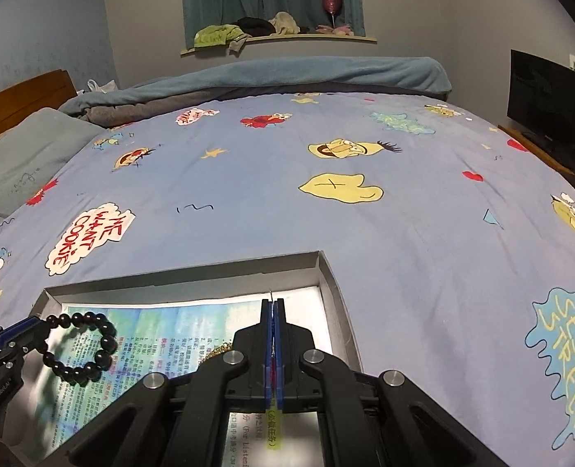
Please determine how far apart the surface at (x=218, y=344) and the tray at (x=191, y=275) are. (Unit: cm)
5.5 cm.
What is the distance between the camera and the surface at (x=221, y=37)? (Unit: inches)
59.3 in.
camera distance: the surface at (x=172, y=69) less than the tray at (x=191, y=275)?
No.
